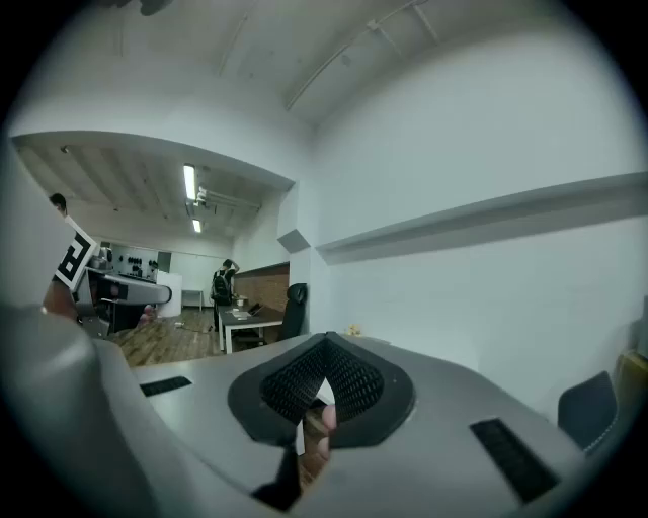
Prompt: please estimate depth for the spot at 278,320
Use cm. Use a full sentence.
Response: From where the picture was taken, the spot at 278,320 is about 164.6 centimeters away.

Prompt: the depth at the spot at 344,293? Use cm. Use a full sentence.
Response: From the lens, the spot at 344,293 is about 118.3 centimeters away.

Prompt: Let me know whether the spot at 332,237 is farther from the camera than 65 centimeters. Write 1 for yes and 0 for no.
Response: 1

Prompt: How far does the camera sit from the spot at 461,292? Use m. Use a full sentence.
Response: The camera sees the spot at 461,292 at a depth of 0.600 meters.

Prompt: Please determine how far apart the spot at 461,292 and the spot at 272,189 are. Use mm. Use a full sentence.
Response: The Euclidean distance from the spot at 461,292 to the spot at 272,189 measures 2856 millimeters.

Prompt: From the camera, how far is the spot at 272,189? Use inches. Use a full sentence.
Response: The distance from the camera to the spot at 272,189 is 98.6 inches.

